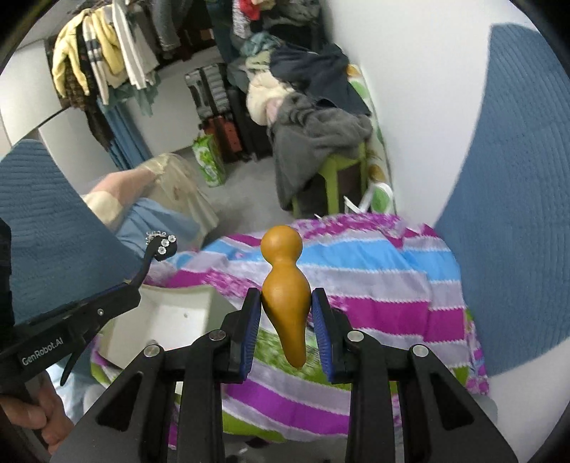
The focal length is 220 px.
**Question:** Which is farther out, the green stool at pixel 332,185 or the spot at 357,319?
**Answer:** the green stool at pixel 332,185

**Question:** How far apart are the striped cloth at pixel 374,278 and the orange gourd-shaped pendant at pixel 285,281 in real space, point to point? Report lengths in cm.
**Answer:** approx. 32.2 cm

**Question:** Say whether the striped cloth at pixel 374,278 is located less than 18 cm from the camera that shot this.
**Answer:** nope

**Question:** Give me the range from the camera to the spot at 112,240. Report lengths in cm.
**Answer:** approx. 41.2 cm

**Question:** How far does the camera sit from the orange gourd-shaped pendant at pixel 285,281? Report lengths in cm.
**Answer:** approx. 11.7 cm

**Question:** Estimate the camera's range to the spot at 347,86. Report lengths in cm.
**Answer:** approx. 75.7 cm

**Question:** how far apart the spot at 233,100 and the green stool at pixel 332,185
Report lengths in cm.
**Answer:** approx. 104.5 cm

